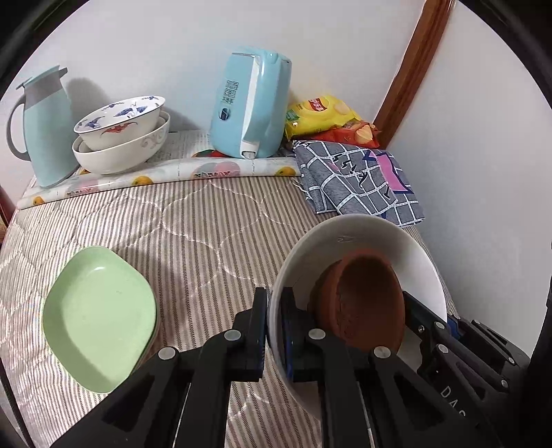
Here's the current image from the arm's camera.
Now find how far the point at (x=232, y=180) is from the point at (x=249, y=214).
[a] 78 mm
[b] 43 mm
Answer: a
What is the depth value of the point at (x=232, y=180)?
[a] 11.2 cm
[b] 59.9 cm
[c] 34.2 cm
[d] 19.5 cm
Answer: c
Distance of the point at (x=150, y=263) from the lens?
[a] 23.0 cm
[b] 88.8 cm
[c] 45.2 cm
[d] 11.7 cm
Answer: a
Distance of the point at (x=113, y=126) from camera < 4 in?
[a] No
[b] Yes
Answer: a
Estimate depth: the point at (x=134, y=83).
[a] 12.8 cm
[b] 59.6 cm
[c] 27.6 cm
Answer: c
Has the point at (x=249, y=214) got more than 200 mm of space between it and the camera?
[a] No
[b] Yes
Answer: b
